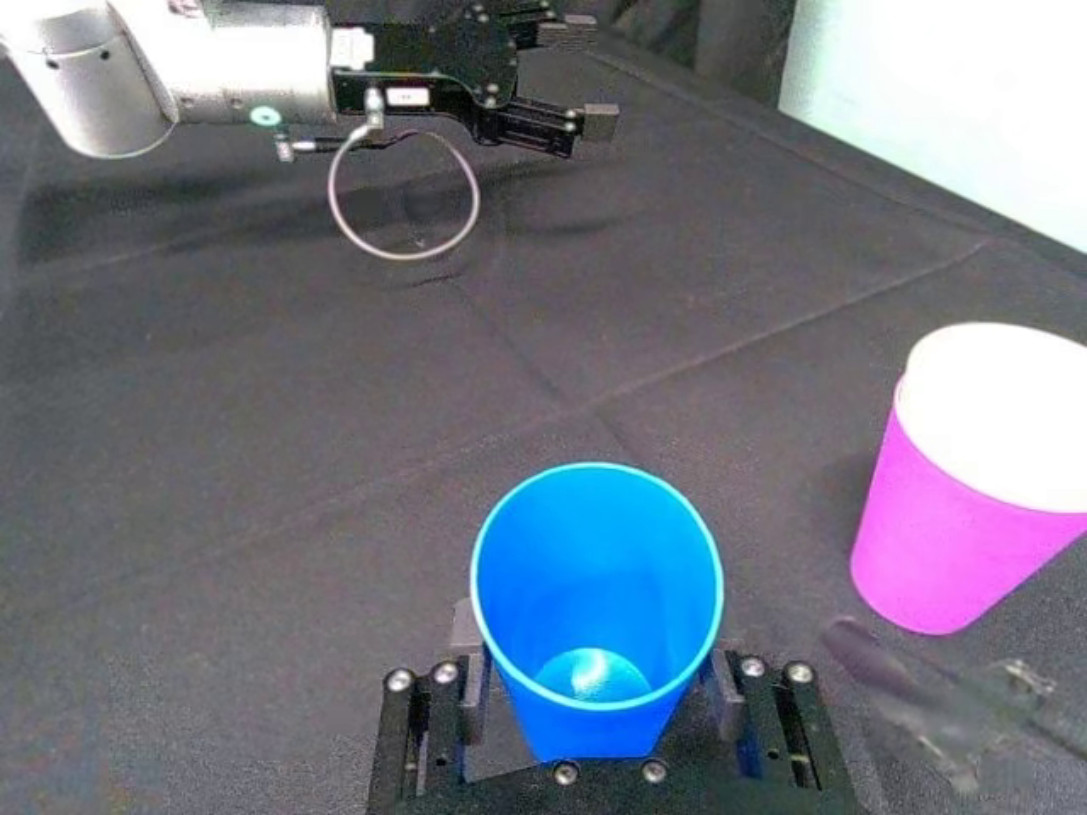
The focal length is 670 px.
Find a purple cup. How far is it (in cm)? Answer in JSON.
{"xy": [979, 483], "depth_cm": 17.3}
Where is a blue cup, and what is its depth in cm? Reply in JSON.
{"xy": [598, 578], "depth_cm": 19.6}
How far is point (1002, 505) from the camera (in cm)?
17.2
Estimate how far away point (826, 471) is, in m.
0.29
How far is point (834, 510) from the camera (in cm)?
27.2
